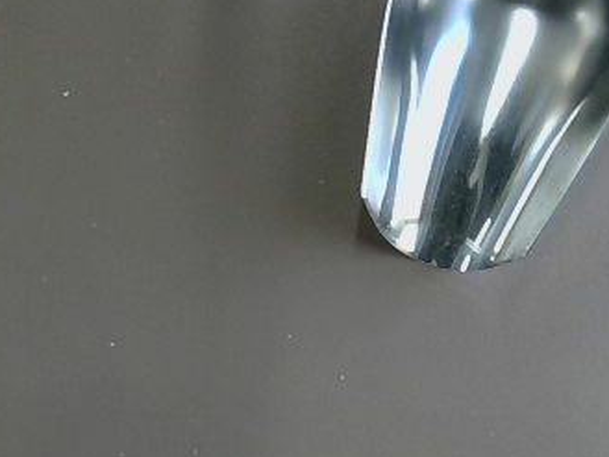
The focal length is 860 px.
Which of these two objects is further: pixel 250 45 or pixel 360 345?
pixel 250 45

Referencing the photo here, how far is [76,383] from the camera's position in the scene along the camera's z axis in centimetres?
33.9

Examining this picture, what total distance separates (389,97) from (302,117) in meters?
0.042

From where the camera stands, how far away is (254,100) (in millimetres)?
356

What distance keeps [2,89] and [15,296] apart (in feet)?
0.277

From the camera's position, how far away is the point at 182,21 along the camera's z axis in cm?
36.2

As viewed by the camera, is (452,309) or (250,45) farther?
(250,45)

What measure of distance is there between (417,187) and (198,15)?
0.381 feet

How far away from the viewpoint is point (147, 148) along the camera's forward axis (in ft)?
1.160

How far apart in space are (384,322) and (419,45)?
0.108 meters

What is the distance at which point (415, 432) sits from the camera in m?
0.330

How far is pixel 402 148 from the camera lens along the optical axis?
1.082ft

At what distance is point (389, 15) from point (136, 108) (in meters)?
0.109

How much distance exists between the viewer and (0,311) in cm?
34.5

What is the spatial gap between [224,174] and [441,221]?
0.089 metres

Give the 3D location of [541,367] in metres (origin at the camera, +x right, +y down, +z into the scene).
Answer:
(0.094, 0.055, 0.332)

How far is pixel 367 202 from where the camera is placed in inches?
12.97

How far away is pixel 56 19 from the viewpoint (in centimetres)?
36.4

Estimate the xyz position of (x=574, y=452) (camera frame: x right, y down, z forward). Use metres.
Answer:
(0.107, 0.088, 0.326)

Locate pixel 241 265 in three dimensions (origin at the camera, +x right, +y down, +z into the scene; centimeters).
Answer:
(-2.5, 1.5, 34.4)
